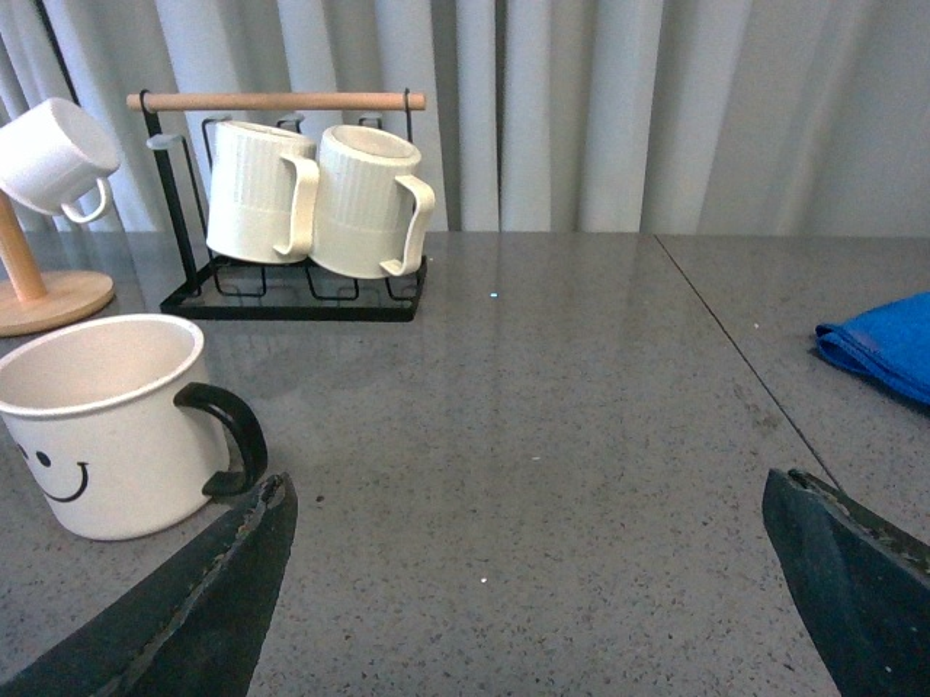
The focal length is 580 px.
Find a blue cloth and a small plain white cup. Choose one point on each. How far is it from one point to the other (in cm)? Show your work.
Blue cloth: pixel (882, 344), depth ≈ 41.4 cm
Small plain white cup: pixel (266, 174), depth ≈ 44.1 cm
Difference across the image ≈ 47.2 cm
Depth difference = 44.1 − 41.4 = 2.7 cm
Total distance = √(difference across the image² + depth difference²) = √(47.2² + 2.7²) = 47.3 cm
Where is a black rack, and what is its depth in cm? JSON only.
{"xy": [305, 291], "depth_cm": 57.2}
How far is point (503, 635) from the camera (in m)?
0.25
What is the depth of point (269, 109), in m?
0.49
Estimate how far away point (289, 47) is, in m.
0.63
